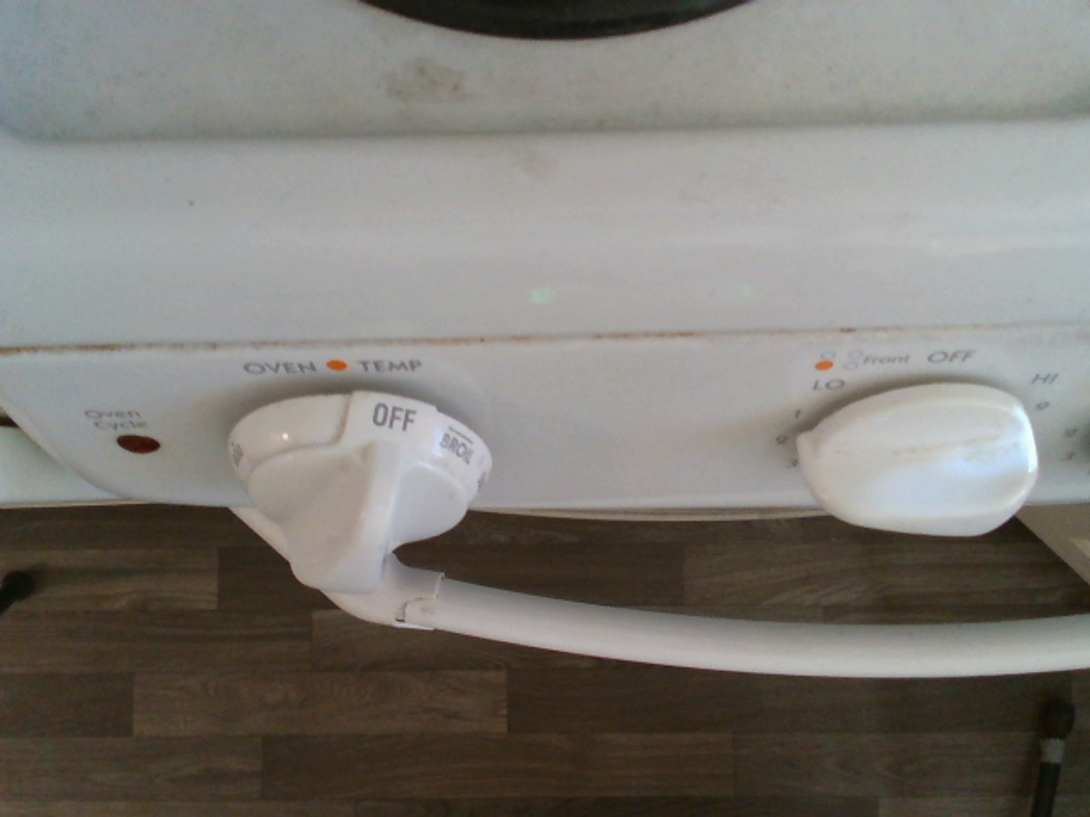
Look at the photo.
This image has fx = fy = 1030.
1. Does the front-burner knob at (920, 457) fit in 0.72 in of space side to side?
no
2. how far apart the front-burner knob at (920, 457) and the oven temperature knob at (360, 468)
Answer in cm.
12.1
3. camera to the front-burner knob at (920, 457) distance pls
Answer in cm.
22.7
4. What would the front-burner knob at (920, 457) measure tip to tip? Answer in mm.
51
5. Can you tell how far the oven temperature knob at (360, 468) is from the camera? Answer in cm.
21.4
